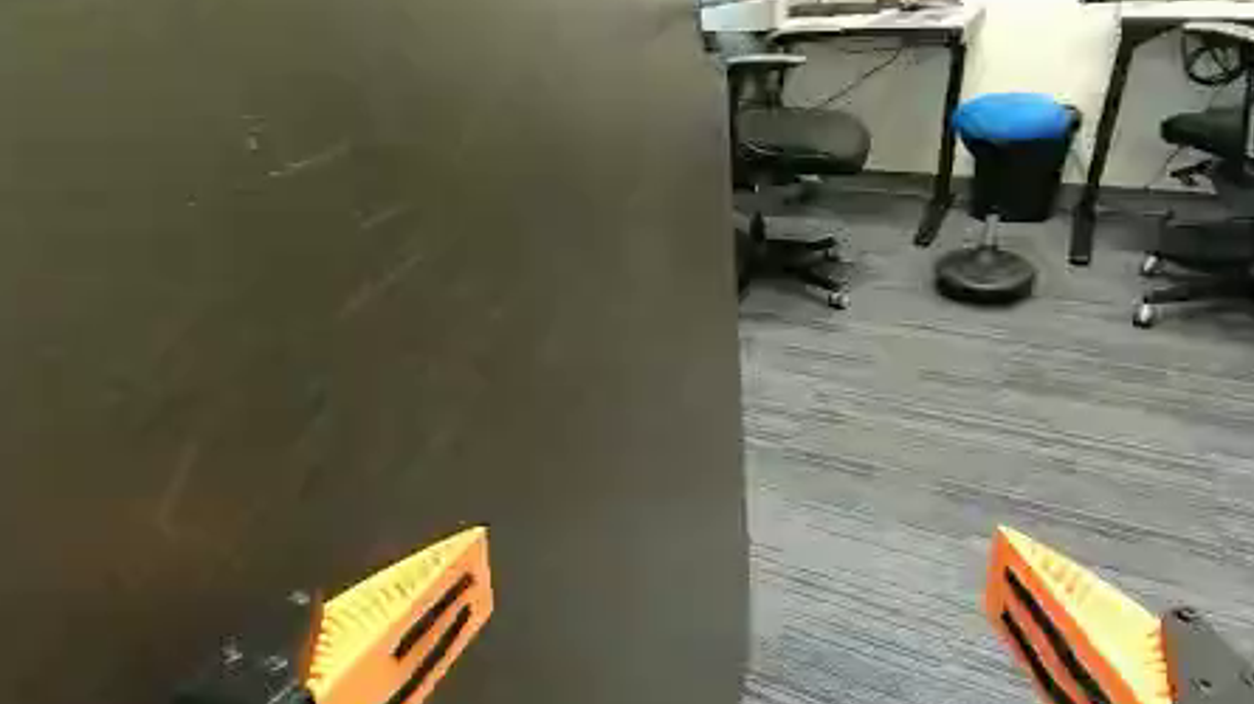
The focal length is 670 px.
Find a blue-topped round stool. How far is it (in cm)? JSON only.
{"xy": [1015, 136], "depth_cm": 184.3}
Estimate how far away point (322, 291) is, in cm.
16.8
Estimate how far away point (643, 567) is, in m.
0.476
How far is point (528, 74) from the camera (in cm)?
26.3
